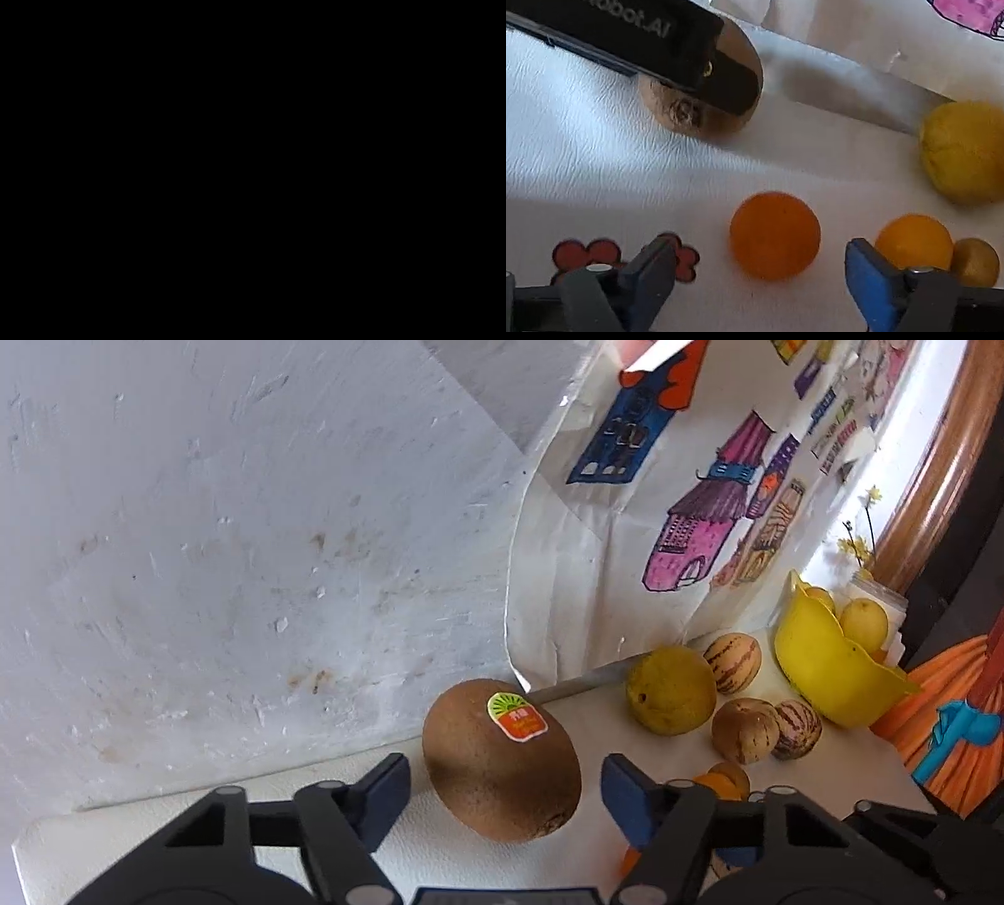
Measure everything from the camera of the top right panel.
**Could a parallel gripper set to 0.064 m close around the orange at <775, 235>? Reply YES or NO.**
YES

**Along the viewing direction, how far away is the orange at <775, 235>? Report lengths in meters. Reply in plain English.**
The orange at <775, 235> lies at roughly 0.164 m from the camera.

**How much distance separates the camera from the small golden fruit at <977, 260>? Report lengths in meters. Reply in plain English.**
The camera depth at the small golden fruit at <977, 260> is 0.179 m.

